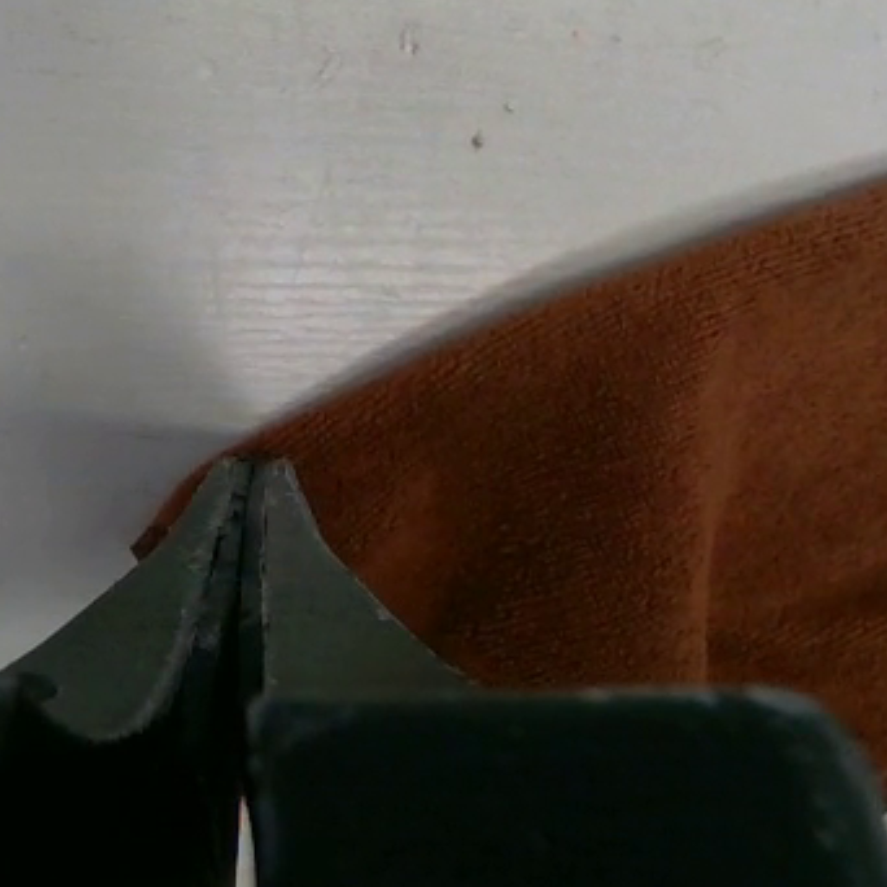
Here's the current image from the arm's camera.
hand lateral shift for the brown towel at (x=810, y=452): Right: 10 centimeters.
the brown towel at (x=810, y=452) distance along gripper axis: 2 centimeters.
